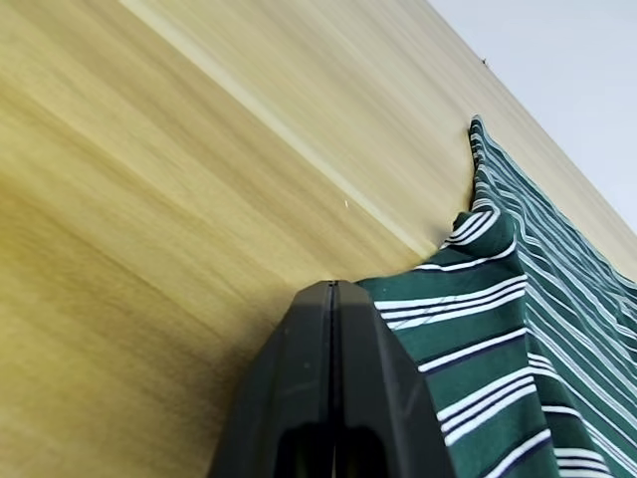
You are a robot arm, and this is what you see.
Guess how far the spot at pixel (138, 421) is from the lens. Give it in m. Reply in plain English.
Looking through the camera, the spot at pixel (138, 421) is about 0.060 meters away.

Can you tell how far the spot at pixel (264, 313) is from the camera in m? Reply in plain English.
The image puts the spot at pixel (264, 313) at a depth of 0.088 meters.

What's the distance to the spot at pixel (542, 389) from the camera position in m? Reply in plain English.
The z-distance from the camera to the spot at pixel (542, 389) is 0.126 meters.

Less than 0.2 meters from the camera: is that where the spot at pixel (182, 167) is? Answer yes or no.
yes

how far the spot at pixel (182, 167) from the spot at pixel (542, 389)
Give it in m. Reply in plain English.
From the spot at pixel (182, 167) to the spot at pixel (542, 389) it is 0.163 meters.

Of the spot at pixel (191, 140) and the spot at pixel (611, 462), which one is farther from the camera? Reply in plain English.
Of the spot at pixel (611, 462) and the spot at pixel (191, 140), the one farther from the camera is the spot at pixel (611, 462).

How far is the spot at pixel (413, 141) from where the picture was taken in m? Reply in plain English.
The spot at pixel (413, 141) appears at a camera distance of 0.215 meters.

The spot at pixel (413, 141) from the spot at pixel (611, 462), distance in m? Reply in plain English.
Going straight from the spot at pixel (413, 141) to the spot at pixel (611, 462) covers 0.224 meters.

